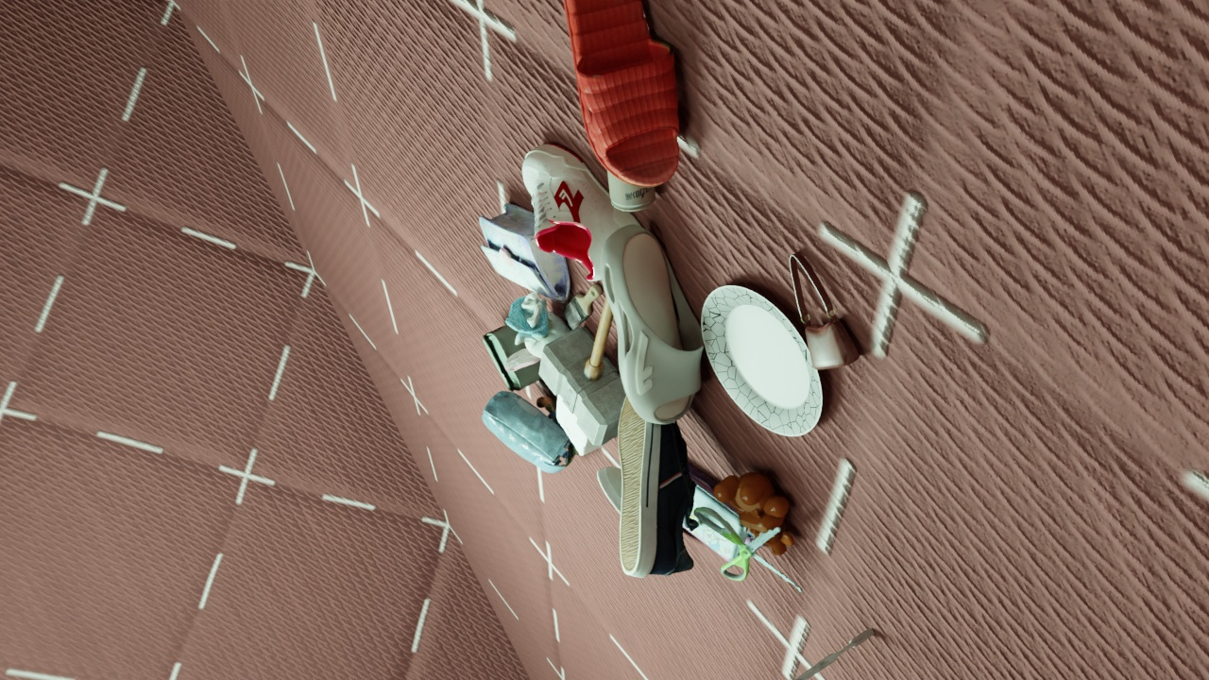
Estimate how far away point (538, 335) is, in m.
1.331
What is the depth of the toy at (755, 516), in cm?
110.9
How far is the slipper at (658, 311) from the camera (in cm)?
106.2
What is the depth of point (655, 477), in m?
1.113
